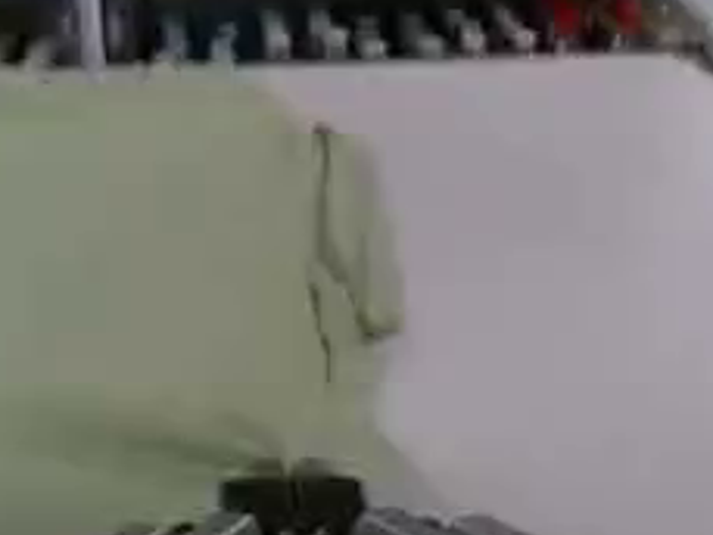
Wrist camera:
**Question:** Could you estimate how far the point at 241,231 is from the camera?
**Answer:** 0.507 m.

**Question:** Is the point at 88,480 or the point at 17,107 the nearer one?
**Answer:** The point at 88,480.

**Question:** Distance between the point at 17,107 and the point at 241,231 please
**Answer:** 0.232 m.

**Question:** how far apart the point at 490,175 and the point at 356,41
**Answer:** 0.979 m.

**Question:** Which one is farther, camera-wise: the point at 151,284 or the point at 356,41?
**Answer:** The point at 356,41.

